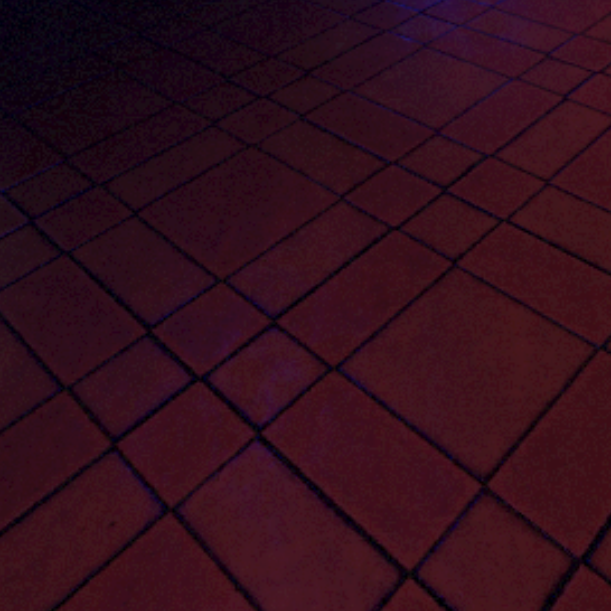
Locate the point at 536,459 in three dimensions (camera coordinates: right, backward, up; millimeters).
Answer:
(957, -2985, -611)

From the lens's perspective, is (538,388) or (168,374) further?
(168,374)

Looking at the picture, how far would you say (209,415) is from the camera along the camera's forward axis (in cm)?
343

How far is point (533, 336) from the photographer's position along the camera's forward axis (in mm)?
3384

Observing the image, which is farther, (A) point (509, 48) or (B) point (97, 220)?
(A) point (509, 48)

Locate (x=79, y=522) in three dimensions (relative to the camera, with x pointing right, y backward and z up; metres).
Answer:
(-0.85, -3.20, -0.81)

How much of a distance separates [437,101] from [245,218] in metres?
1.67

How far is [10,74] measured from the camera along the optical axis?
6.00 meters

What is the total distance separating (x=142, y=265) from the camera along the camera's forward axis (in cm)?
417

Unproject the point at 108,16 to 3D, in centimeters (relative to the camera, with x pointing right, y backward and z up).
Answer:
(-180, -658, 270)

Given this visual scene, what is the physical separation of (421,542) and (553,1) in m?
4.84

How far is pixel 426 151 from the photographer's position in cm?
449

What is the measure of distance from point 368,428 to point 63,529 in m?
1.24

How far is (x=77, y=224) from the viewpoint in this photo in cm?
451

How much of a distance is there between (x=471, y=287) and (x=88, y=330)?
1.95m

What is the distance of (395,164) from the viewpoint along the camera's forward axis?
4.44m

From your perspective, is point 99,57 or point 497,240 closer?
point 497,240

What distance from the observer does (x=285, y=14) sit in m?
6.16

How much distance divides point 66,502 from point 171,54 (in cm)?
387

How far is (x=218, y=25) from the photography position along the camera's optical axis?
243 inches

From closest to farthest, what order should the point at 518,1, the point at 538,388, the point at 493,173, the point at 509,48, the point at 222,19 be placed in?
the point at 538,388, the point at 493,173, the point at 509,48, the point at 518,1, the point at 222,19

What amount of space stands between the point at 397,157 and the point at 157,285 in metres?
1.65

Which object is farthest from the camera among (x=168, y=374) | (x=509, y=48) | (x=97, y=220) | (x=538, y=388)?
(x=509, y=48)
